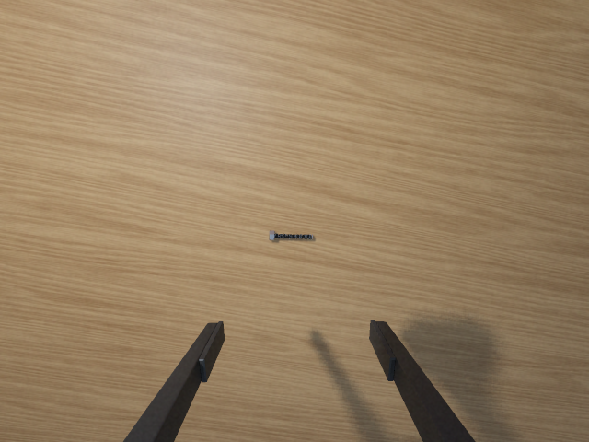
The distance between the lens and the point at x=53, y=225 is 0.22 metres.
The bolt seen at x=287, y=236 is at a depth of 0.22 metres.
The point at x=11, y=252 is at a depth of 0.22 metres.
